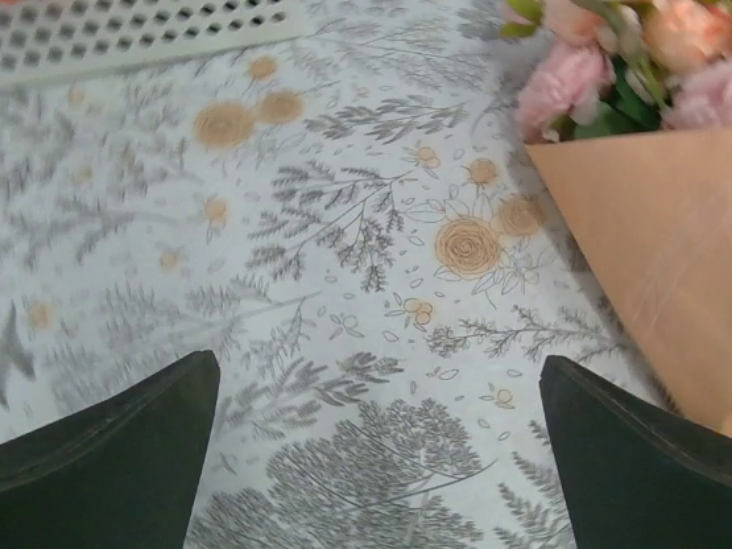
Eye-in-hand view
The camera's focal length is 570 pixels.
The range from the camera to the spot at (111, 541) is 92 millimeters.
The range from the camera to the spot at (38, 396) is 301 millimeters.
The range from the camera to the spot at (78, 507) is 83 millimeters.
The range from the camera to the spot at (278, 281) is 330 millimeters.
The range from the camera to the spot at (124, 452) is 97 millimeters.
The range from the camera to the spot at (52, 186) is 357 millimeters.
